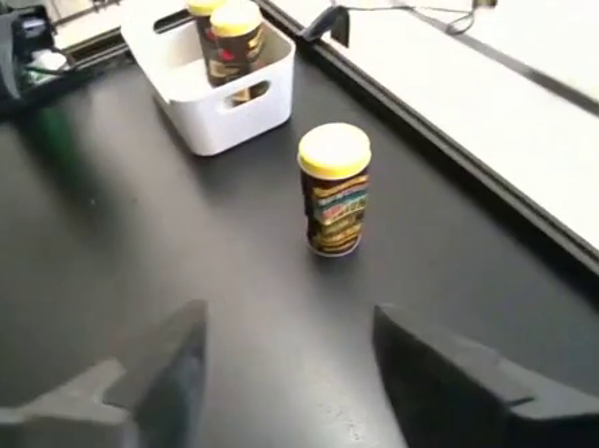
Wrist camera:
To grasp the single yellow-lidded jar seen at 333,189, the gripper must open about 5 centimetres.
